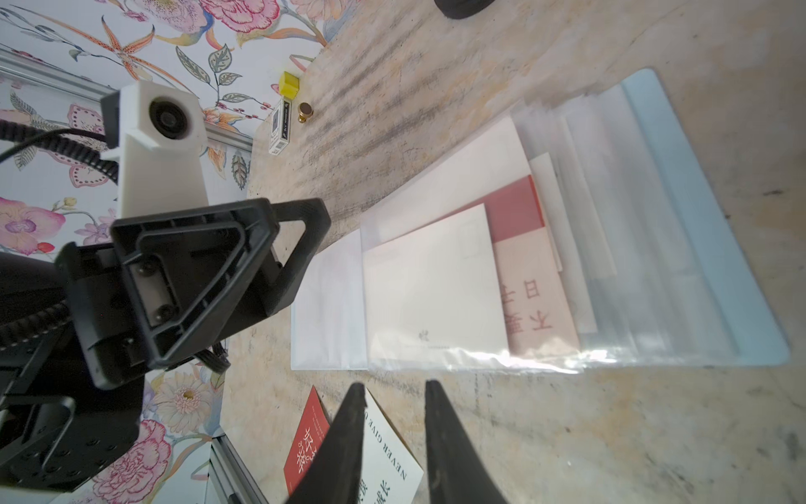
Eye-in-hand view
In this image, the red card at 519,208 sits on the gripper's right.
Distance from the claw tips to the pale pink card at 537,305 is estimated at 10.0 cm.
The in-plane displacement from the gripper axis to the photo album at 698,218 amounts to 14.9 cm to the right and 3.6 cm up.
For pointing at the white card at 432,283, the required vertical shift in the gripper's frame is down.
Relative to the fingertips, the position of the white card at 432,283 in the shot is higher.
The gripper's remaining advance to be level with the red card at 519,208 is 9.7 cm.
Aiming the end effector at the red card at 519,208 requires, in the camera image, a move up.
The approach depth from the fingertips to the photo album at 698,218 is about 6.7 cm.
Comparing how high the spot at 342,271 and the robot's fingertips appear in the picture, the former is higher.
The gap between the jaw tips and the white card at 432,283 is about 12.3 cm.
